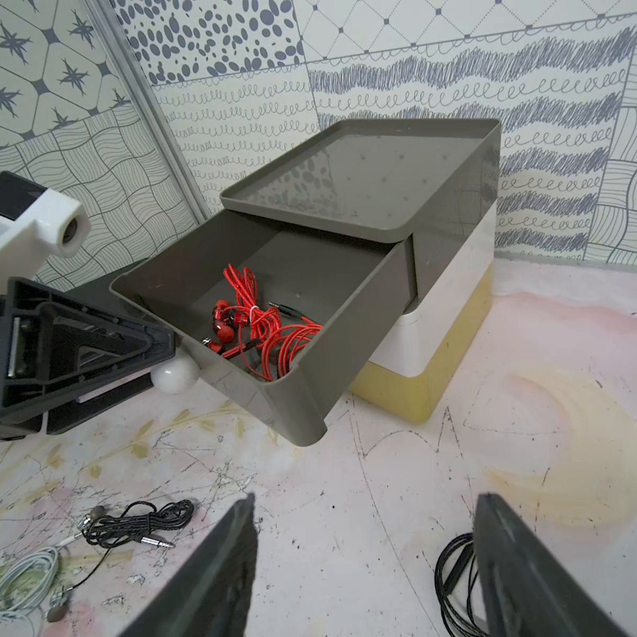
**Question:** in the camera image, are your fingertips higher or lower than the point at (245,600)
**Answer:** Higher.

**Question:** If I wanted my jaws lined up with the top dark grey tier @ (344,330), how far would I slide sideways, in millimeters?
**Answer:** Left: 13 millimeters.

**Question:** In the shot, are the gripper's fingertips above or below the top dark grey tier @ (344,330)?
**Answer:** Below.

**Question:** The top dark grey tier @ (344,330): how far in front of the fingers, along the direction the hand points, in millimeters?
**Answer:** 119 millimeters.

